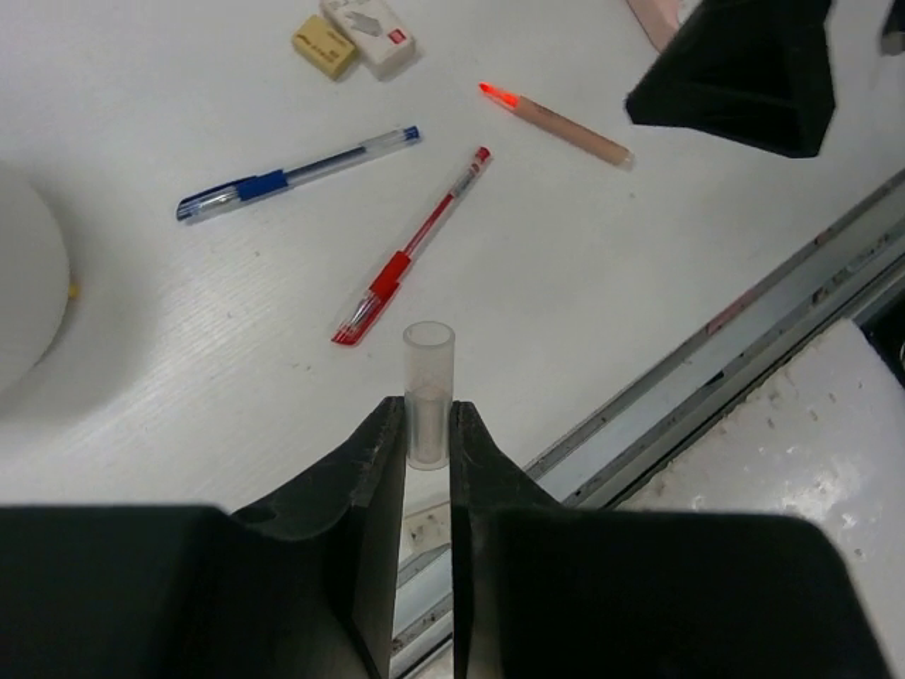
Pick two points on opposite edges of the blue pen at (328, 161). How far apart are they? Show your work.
Real span ≈ 14.8 cm
Edges: (176, 215), (419, 130)
Span in pixels = √((419 − 176)² + (215 − 130)²) = 257 px
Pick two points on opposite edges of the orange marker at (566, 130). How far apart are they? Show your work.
Real span ≈ 10.9 cm
Edges: (478, 86), (632, 163)
Span in pixels = √((632 − 478)² + (163 − 86)²) = 172 px
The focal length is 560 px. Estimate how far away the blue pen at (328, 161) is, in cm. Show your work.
Distance = focal length × real span / span in pixels = 560 × 14.8 / 257 = 32.2 cm
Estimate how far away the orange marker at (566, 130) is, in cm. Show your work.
Distance = focal length × real span / span in pixels = 560 × 10.9 / 172 = 35.5 cm
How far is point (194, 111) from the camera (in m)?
0.324
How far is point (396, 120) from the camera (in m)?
0.337
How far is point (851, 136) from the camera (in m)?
0.371
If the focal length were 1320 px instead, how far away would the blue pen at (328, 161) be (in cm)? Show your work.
Distance = focal length × real span / span in pixels = 1320 × 14.8 / 257 = 76.0 cm
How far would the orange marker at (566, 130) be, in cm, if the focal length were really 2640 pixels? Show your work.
Distance = focal length × real span / span in pixels = 2640 × 10.9 / 172 = 167.3 cm
